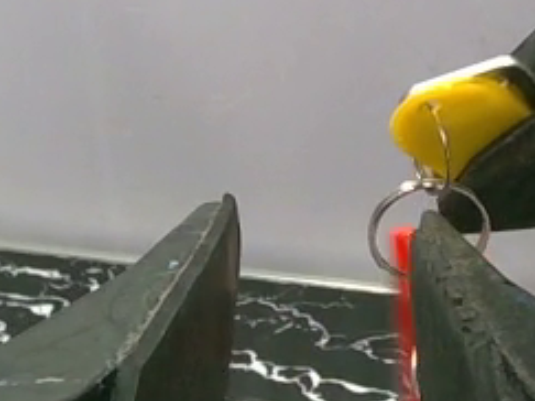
Query: Quick question, how long is the small yellowish key in inches? Answer in JSON.
Result: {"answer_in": 1.0}
